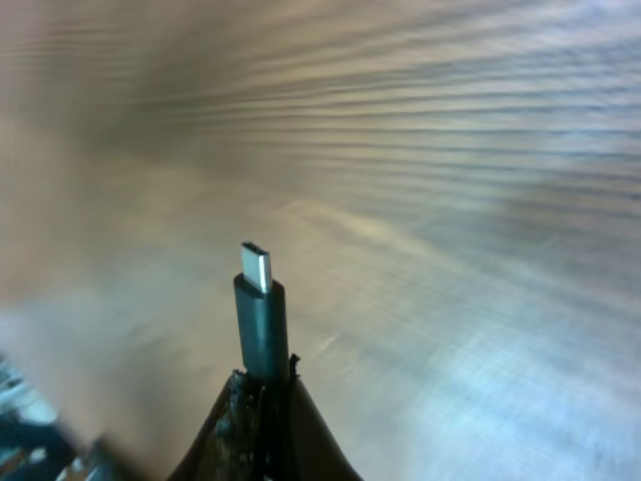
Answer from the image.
I need to know which of the spot at (2, 259) and the spot at (70, 340) is farther from the camera. Return JSON. -> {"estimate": "spot at (2, 259)"}
Depth check: which is nearer the camera, the spot at (478, 58) or the spot at (15, 108)? Return JSON. -> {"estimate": "spot at (478, 58)"}
the spot at (440, 354) further than 0.4 meters from cam
Return JSON. -> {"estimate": false}
The spot at (285, 142) — depth in m? Return JSON. -> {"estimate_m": 0.268}
Let me know the depth of the spot at (26, 201). Report lengths in m. Return JSON. -> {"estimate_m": 0.519}
